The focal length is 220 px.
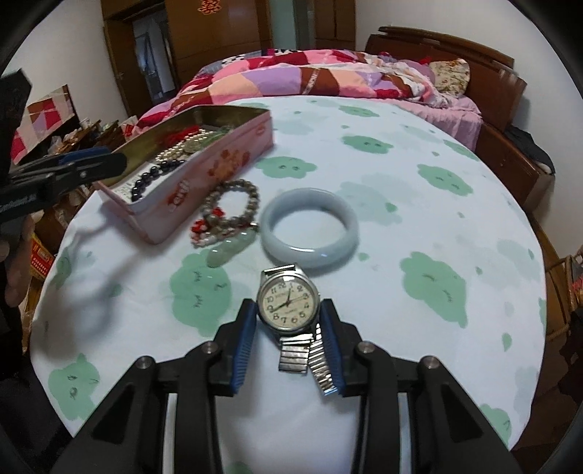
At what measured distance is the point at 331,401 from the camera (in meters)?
0.093

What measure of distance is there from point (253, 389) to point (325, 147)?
0.255m

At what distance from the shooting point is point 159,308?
13.4 cm

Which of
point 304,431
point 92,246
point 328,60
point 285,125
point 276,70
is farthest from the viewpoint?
point 328,60

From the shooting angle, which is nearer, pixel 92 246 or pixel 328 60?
pixel 92 246

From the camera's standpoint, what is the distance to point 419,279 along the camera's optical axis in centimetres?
13.3

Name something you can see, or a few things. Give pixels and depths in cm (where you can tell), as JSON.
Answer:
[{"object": "pink tin", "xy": [219, 164], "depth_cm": 19.7}, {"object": "flowered tablecloth", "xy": [419, 204], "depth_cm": 17.8}, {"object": "grey bead bracelet", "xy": [233, 208]}, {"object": "pale jade bangle", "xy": [310, 228]}]

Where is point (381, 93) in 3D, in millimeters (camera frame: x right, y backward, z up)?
(481, -833, 770)

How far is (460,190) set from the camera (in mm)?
184

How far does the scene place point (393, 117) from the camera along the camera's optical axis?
0.298 m

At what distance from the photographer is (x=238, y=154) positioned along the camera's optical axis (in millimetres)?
215

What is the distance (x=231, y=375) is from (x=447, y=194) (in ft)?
0.797

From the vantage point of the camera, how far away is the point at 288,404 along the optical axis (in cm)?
9.4

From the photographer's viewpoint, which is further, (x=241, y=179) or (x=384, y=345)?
(x=241, y=179)

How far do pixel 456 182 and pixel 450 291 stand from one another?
151 millimetres

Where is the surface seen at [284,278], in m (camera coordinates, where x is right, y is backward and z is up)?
(0.000, -0.128, -0.017)

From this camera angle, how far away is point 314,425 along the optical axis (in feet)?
0.279

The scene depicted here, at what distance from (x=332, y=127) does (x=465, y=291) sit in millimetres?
269
